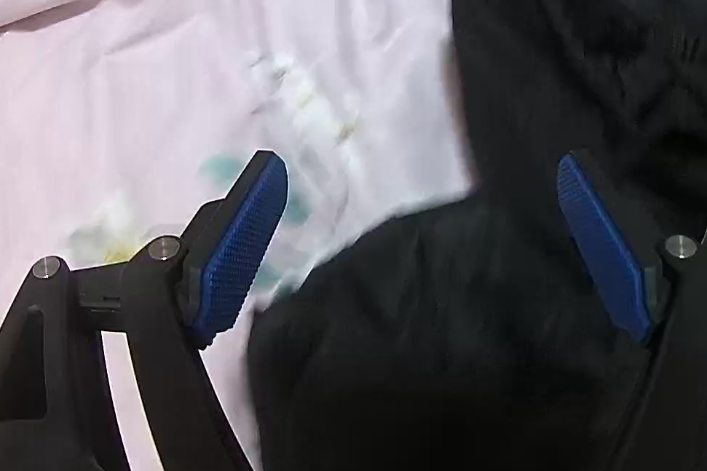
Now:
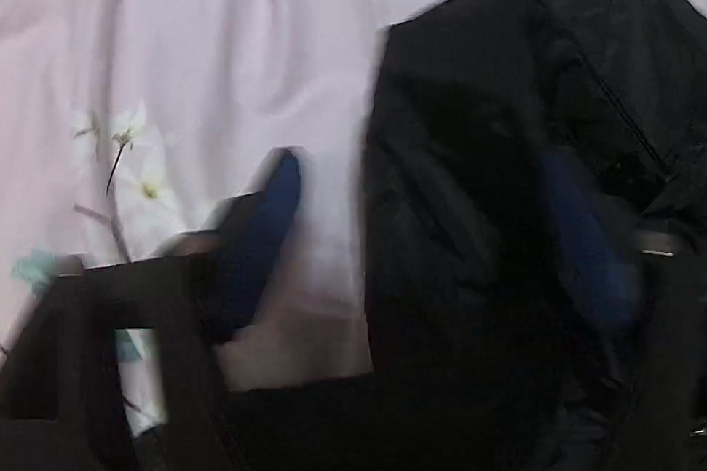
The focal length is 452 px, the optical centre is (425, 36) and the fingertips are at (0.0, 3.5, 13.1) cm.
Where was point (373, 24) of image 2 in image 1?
out of view
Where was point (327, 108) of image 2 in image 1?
[416, 34]
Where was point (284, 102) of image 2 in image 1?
[387, 35]
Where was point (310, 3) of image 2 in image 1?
out of view
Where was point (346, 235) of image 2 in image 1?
[443, 100]
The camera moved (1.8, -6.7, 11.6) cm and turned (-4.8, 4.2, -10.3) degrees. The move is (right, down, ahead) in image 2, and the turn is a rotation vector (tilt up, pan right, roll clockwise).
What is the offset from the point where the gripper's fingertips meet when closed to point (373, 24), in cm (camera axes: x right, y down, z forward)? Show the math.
Same point in image 1: out of view, so can't triangulate
Estimated depth ≈ 23.2 cm
Right of the camera = (x - centre x) · depth / focal length = (373 - 425) · 23.2 / 452 = -2.7 cm
Down from the camera = (y - centre y) · depth / focal length = (24 - 36) · 23.2 / 452 = -0.6 cm
From the fingertips = (right, down, depth) - fingertips = (-2.7, -0.6, 23.2) - (0.0, 3.5, 13.1) = (-2.7, -4.1, 10.1) cm
Between the fingers? no
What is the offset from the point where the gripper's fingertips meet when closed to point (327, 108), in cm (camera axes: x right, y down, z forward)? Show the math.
Same point in image 1: (416, 34)
Lens distortion: small
With the camera's turn undone = (416, 34) rotated by (4.8, -4.2, 10.3) degrees = (387, -8)
Shift in y = -8 - 108 = -116 px
Pixels from centre = -8 - 36 = -44 px
Depth = (focal length · move down - pixels from centre · move ahead) / shift = (452 · (-6.7) - (-44) · 11.6) / (-116) = (-3028.4 - (-510.4)) / (-116) = -2518 / (-116) = 21.7 cm
Right of the camera ≈ -4.9 cm
Down from the camera ≈ 3.5 cm
From the fingertips = (right, down, depth) - fingertips = (-4.9, 3.5, 21.7) - (0.0, 3.5, 13.1) = (-4.9, 0.0, 8.6) cm
Between the fingers? no
